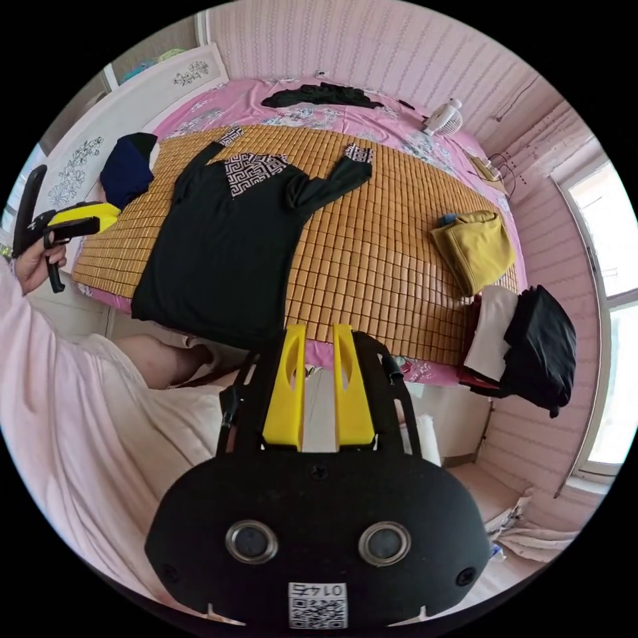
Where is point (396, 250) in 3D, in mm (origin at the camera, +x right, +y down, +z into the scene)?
(216, -209, 476)

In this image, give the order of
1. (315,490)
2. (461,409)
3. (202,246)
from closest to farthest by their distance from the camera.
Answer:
(315,490) < (202,246) < (461,409)

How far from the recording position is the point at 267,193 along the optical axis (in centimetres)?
45.4

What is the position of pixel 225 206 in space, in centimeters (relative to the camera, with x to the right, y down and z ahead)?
(-27.4, -34.5, 43.8)

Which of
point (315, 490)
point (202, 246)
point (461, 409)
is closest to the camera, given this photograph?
point (315, 490)

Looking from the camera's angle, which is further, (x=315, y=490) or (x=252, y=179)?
(x=252, y=179)

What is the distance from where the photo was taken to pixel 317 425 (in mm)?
964

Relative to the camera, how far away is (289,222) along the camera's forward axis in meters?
0.46

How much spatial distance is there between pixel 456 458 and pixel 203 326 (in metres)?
1.88

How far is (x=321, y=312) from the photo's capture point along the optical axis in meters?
0.44

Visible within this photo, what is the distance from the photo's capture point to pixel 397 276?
1.537 ft

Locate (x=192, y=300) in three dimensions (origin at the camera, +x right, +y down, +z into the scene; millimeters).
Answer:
(-326, -64, 411)

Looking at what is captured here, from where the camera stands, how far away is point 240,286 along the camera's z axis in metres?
0.43

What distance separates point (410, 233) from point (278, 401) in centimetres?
60.0

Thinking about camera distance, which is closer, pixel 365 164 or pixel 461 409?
pixel 365 164

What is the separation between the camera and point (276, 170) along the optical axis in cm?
46.2

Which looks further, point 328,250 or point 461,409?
point 461,409

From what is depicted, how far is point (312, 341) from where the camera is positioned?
1.424 ft

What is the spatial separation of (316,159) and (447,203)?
1.693ft

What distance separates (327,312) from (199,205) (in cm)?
50.6

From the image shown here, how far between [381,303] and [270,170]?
536 mm

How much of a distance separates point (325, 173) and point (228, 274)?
450mm

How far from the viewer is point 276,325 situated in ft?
1.39
